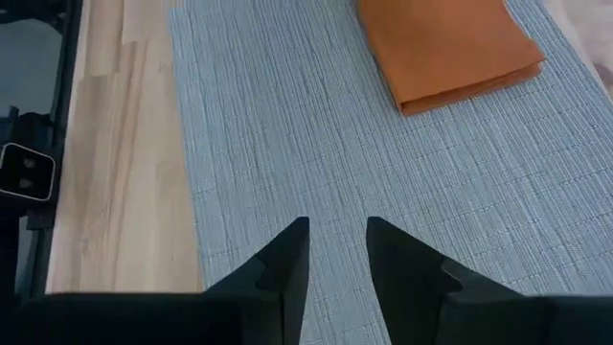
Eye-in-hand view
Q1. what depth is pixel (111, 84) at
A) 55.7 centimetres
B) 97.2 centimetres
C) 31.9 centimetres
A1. C) 31.9 centimetres

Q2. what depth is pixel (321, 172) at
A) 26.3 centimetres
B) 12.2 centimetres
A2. A) 26.3 centimetres

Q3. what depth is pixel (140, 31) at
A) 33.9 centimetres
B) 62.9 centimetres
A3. A) 33.9 centimetres

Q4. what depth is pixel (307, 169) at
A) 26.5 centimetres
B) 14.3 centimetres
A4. A) 26.5 centimetres

